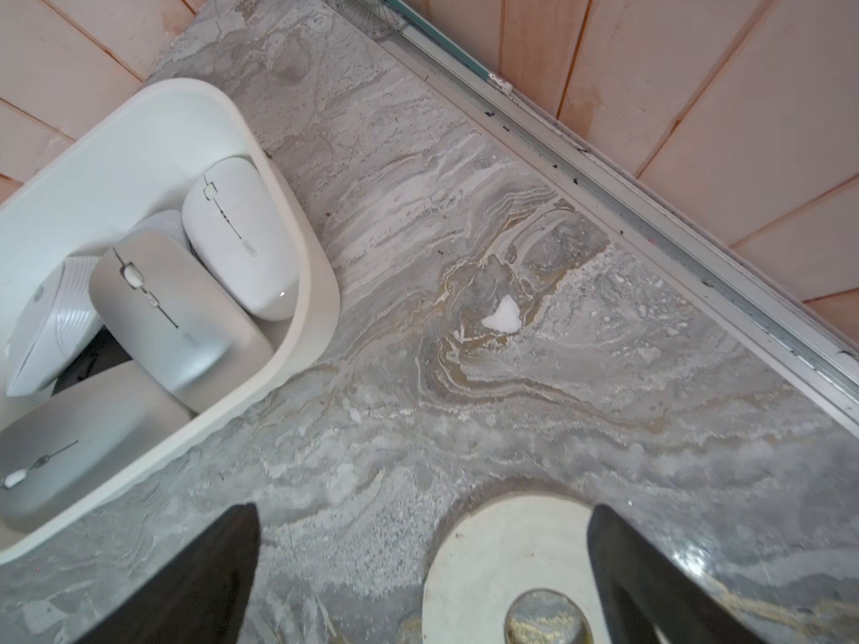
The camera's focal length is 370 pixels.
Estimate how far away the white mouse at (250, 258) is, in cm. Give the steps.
Actual span ~ 10.4 cm
Edges: (206, 171), (281, 320)
Span in pixels = sqrt((281 - 206)**2 + (320 - 171)**2) = 167 px
Distance from the camera = focal length * actual span / span in pixels = 370 * 10.4 / 167 = 23.0 cm
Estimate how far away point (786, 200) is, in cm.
18.6
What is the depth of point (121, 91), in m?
0.280
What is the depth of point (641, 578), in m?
0.072
